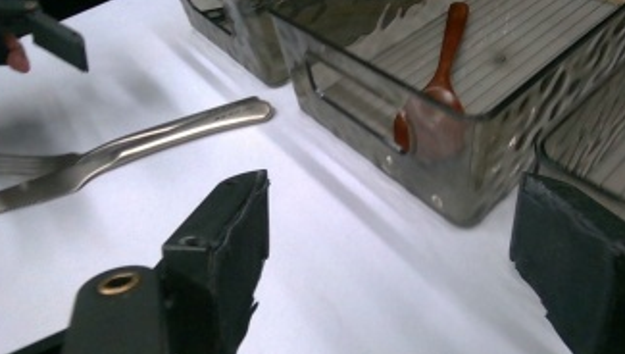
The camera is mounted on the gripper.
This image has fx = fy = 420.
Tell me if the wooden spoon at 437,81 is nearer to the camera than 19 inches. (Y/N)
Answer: Y
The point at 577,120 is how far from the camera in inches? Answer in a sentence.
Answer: The depth is 5.9 inches.
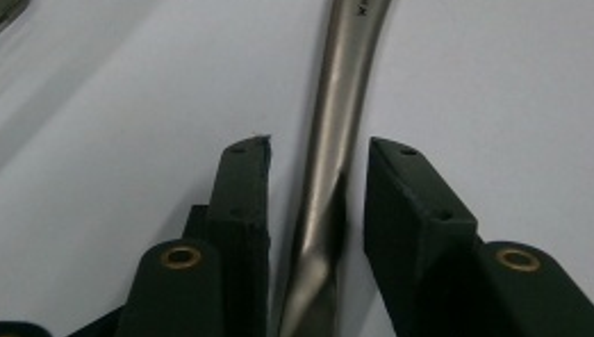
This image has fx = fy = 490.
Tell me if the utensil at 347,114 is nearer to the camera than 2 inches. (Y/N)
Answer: N
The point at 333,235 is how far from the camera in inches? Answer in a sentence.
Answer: The depth is 3.6 inches.
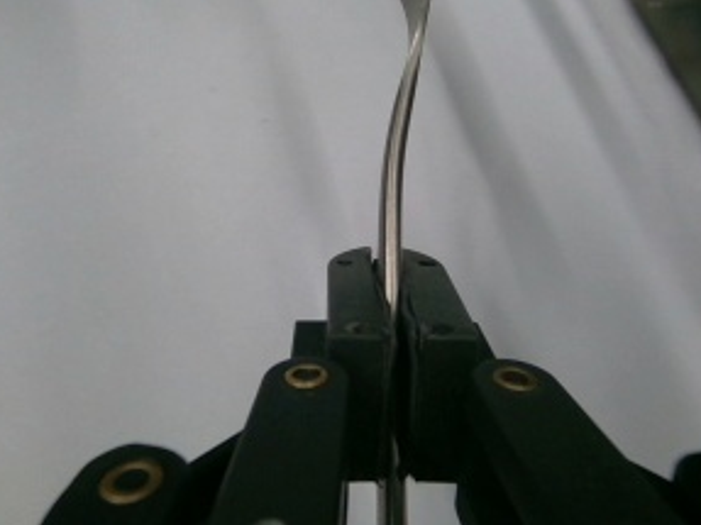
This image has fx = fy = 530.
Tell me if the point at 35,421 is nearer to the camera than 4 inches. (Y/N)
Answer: N
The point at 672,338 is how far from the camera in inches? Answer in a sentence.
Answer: The depth is 5.9 inches.
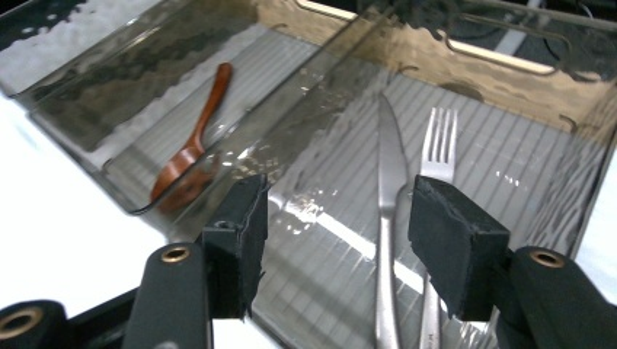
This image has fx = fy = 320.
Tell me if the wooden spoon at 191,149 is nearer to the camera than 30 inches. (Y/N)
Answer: Y
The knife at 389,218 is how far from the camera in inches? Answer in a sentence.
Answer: The depth is 8.7 inches.
